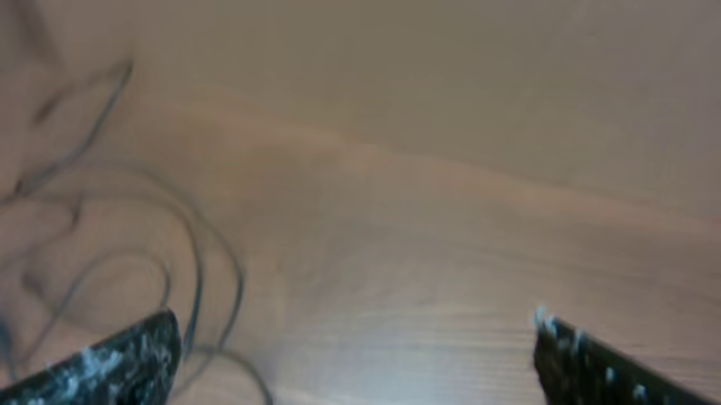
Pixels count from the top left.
Please tell me the depth of the point at (x=376, y=314) as seen from the camera.
39.6 centimeters
How far apart are the point at (x=640, y=47) and the point at (x=305, y=163) in real space, point to point?
44.7 centimeters
is the point at (x=157, y=127) more distant from the lens than the point at (x=640, y=47)
yes
Is the point at (x=652, y=291) more in the foreground than the point at (x=452, y=367)?
no
How far does the point at (x=83, y=136) lie from the point of view of this shot?
48.6 centimeters
